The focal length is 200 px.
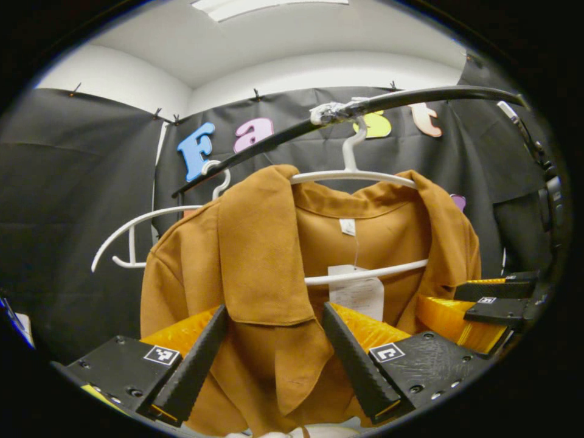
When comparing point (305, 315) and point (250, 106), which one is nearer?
point (305, 315)

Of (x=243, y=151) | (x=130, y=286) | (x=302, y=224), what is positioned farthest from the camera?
(x=130, y=286)

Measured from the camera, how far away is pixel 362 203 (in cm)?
17.8

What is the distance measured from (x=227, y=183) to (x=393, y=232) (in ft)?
0.89

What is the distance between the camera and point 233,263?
121mm

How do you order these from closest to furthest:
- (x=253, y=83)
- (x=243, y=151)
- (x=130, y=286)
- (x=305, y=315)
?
(x=305, y=315)
(x=243, y=151)
(x=130, y=286)
(x=253, y=83)

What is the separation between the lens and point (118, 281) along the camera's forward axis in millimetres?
530

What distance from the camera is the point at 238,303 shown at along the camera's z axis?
0.367ft

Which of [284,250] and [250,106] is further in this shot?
[250,106]

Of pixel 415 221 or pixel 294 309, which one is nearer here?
pixel 294 309

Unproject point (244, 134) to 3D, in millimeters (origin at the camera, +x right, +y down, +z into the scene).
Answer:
(-214, -458, 820)

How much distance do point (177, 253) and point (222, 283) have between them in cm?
4.4

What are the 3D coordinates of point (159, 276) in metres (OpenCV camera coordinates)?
(-0.102, 0.051, 0.119)

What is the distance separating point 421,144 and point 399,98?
74.2cm

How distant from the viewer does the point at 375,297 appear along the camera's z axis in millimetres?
148

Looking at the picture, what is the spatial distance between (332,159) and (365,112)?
24.20 inches

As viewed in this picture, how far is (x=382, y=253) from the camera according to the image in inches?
6.26

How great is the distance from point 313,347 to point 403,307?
10.8 centimetres

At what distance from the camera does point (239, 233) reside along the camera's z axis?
126 mm

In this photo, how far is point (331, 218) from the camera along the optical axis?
167 mm

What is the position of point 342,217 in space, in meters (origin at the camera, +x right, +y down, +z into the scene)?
(0.045, -0.002, 0.170)

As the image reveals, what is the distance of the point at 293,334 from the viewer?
10.6 centimetres

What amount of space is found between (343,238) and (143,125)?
1.21 m
